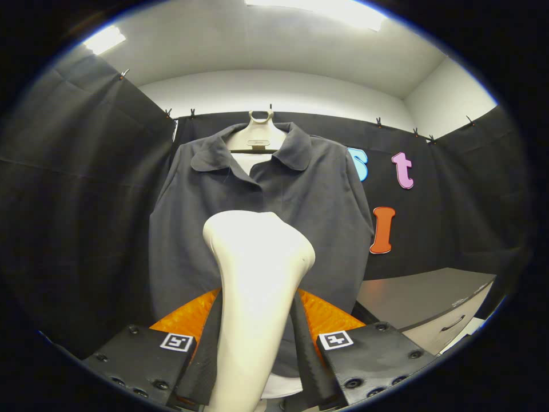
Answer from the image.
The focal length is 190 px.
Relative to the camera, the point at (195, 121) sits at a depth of 125.9 cm.
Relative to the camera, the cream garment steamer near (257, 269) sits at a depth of 12.2 cm.
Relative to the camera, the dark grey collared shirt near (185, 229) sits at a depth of 34.1 cm.
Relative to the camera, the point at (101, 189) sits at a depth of 56.2 cm.
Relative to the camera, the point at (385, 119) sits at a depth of 172.3 cm.
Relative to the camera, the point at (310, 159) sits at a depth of 38.8 cm.
